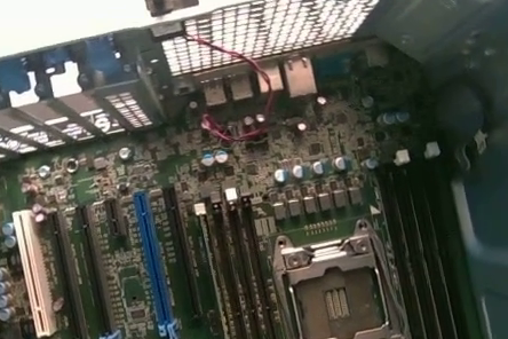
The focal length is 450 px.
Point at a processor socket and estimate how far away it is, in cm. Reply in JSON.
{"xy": [340, 315], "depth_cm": 30.6}
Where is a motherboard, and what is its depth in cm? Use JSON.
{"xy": [161, 255], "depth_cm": 31.5}
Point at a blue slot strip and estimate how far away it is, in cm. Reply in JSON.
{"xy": [147, 225], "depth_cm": 30.8}
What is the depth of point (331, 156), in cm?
31.1
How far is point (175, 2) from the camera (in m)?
0.165
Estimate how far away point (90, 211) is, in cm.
31.5
